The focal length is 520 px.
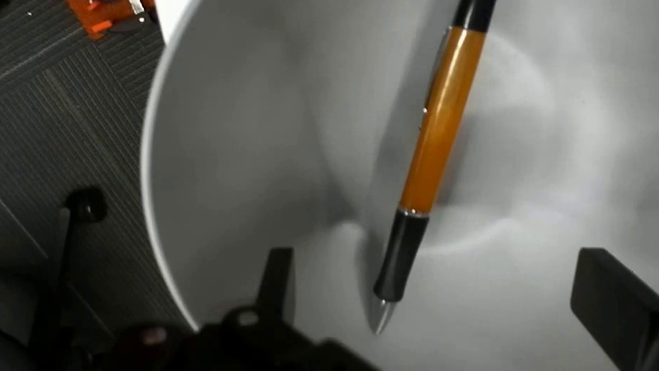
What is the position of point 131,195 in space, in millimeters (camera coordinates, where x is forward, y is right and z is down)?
(1019, -387, 21)

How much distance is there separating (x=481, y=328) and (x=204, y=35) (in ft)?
0.48

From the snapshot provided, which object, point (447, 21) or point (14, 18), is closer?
point (447, 21)

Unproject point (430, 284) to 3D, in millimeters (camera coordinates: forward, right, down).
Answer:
(206, 40, 40)

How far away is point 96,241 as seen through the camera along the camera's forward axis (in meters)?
1.06

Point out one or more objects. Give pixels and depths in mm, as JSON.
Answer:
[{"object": "pen", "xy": [442, 122], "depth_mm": 170}]

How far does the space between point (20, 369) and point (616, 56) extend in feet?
2.35

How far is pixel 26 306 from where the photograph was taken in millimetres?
1122

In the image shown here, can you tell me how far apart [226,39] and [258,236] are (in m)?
0.07

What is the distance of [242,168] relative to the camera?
0.529ft

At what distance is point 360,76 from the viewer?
0.596ft

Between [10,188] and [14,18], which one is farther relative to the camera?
[10,188]

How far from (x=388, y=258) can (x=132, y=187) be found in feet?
3.02

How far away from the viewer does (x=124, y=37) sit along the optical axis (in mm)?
911

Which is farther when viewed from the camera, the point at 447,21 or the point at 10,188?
the point at 10,188

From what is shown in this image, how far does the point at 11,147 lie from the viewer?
994mm

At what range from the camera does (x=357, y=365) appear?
0.09 metres

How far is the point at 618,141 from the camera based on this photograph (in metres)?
0.18
